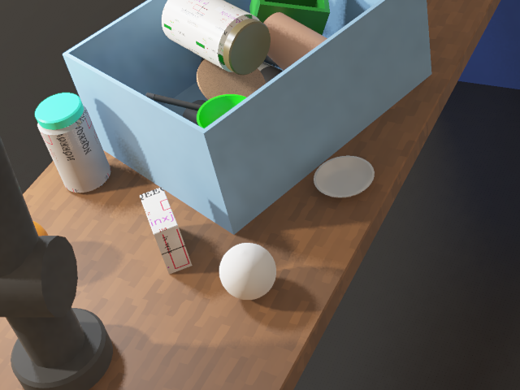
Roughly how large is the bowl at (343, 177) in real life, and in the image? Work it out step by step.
Actual span ≈ 7.7 cm
Opposite edges: (314, 177), (373, 177)
Span in pixels = 373 − 314 = 59 px
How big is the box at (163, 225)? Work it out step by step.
Actual span ≈ 10.3 cm
Opposite edges: (151, 191), (180, 269)
Span in pixels = √((180 − 151)² + (269 − 191)²) = 83 px
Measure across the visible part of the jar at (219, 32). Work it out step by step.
Actual span ≈ 15.7 cm
Opposite edges: (165, 5), (266, 56)
Span in pixels = √((266 − 165)² + (56 − 5)²) = 113 px
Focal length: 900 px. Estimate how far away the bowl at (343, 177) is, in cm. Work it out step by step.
Distance from the camera = focal length × actual span / span in pixels = 900 × 7.7 / 59 = 117.5 cm
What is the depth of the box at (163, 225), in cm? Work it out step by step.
Distance from the camera = focal length × actual span / span in pixels = 900 × 10.3 / 83 = 111.7 cm
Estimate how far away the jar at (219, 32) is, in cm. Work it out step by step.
Distance from the camera = focal length × actual span / span in pixels = 900 × 15.7 / 113 = 125.0 cm
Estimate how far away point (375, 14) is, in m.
1.163
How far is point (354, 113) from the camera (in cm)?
122.0
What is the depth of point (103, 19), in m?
3.501
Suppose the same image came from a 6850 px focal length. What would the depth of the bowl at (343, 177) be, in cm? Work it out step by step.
Distance from the camera = focal length × actual span / span in pixels = 6850 × 7.7 / 59 = 894.0 cm
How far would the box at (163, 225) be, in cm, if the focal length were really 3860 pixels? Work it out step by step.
Distance from the camera = focal length × actual span / span in pixels = 3860 × 10.3 / 83 = 479.0 cm
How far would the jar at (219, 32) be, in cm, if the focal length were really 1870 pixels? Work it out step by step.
Distance from the camera = focal length × actual span / span in pixels = 1870 × 15.7 / 113 = 259.8 cm
